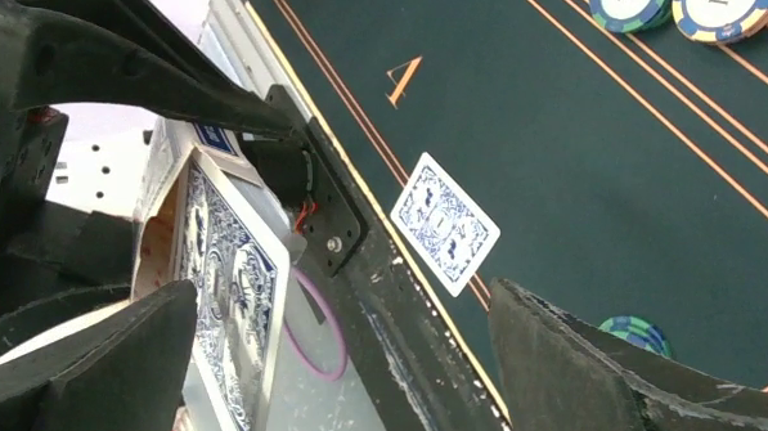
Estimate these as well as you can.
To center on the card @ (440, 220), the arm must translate right.
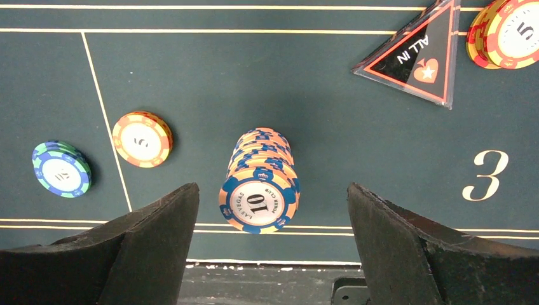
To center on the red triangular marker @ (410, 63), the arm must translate right.
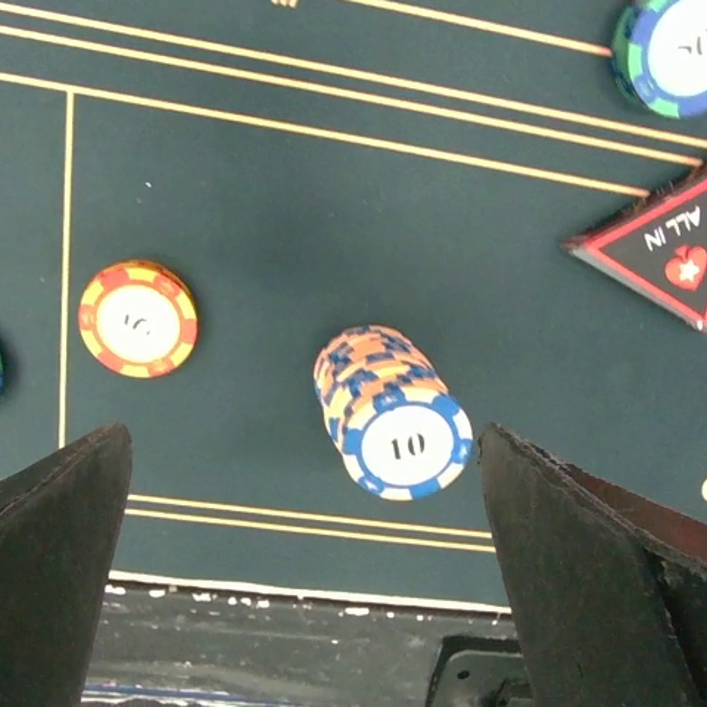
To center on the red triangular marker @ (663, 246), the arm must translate right.
